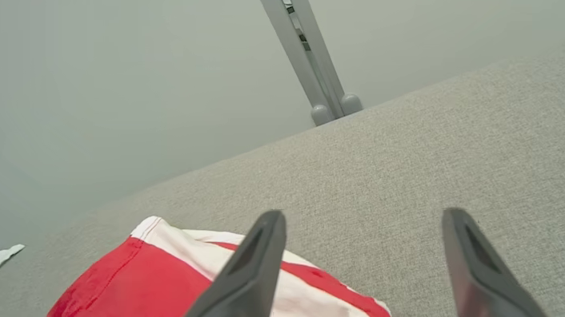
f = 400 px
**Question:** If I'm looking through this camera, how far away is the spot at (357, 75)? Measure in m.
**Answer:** 0.815 metres

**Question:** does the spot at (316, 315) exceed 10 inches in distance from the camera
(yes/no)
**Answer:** No

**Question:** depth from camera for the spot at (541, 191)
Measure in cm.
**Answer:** 24.9 centimetres

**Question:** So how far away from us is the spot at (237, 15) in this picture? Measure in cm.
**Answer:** 77.9 centimetres

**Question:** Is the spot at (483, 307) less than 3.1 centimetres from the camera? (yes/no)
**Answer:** No

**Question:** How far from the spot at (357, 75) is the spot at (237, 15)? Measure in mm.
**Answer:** 256 millimetres

